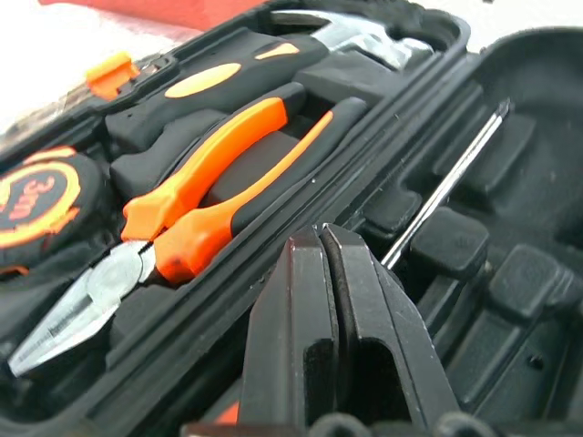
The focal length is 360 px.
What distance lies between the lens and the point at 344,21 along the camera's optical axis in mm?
194

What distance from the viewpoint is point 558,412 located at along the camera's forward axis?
0.245 ft

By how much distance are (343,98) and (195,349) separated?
0.369 feet

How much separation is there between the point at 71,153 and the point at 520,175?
178 mm

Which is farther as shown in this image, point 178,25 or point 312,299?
point 178,25

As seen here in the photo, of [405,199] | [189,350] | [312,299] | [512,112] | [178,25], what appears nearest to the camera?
[312,299]

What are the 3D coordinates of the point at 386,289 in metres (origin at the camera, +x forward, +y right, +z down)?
(0.069, 0.019, 0.014)

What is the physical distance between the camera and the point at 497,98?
0.466 feet

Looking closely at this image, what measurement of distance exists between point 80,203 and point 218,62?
100mm

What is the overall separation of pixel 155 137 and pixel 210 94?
0.031 metres

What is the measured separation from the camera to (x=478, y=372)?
0.080 metres

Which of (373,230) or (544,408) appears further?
(373,230)

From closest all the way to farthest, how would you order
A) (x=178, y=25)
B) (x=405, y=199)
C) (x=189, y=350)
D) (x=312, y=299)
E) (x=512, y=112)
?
1. (x=312, y=299)
2. (x=189, y=350)
3. (x=405, y=199)
4. (x=512, y=112)
5. (x=178, y=25)

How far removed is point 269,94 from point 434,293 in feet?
0.349

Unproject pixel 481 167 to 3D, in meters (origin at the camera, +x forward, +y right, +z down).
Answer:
(0.124, 0.067, -0.018)

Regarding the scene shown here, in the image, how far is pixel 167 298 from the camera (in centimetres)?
10.2

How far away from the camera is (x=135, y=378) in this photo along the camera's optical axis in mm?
88

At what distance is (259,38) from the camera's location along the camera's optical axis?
195 mm

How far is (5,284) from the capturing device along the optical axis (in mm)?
120

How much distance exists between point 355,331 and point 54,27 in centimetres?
37.3

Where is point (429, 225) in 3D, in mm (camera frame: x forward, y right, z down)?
(102, 40, 2)

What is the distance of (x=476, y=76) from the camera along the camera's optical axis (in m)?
0.139
